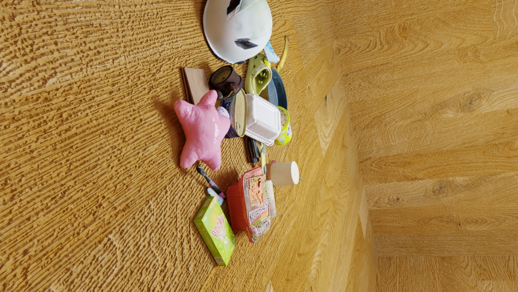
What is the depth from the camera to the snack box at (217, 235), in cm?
90.8
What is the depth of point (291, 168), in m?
1.325
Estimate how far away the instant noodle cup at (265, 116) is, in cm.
114.9
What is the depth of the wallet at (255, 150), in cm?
119.2
